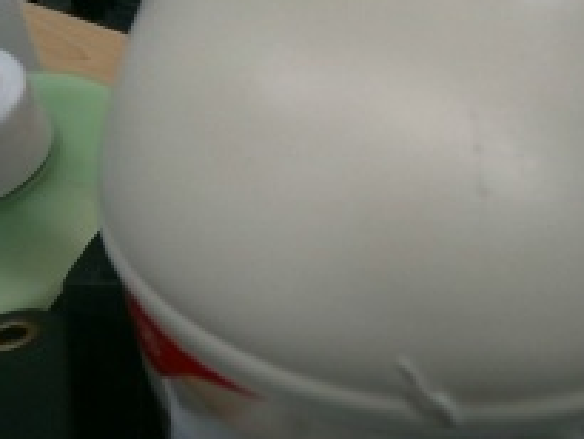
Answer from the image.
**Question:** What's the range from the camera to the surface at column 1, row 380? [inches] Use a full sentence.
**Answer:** The camera sees the surface at column 1, row 380 at a depth of 2.6 inches.

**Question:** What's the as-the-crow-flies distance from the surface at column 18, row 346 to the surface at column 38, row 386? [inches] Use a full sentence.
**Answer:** The straight-line distance between the surface at column 18, row 346 and the surface at column 38, row 386 is 0.3 inches.

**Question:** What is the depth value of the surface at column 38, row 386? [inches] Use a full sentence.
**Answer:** The z-distance from the camera to the surface at column 38, row 386 is 2.5 inches.

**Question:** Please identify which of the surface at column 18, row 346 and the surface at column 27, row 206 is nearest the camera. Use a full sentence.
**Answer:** Comparing the surface at column 18, row 346 with the surface at column 27, row 206, the nearer to the camera is the surface at column 18, row 346.

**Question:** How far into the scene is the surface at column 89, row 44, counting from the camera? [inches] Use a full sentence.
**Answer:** The picture puts the surface at column 89, row 44 at a depth of 19.7 inches.

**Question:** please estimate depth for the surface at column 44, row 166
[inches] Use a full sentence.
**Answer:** From the lens, the surface at column 44, row 166 is about 5.8 inches away.

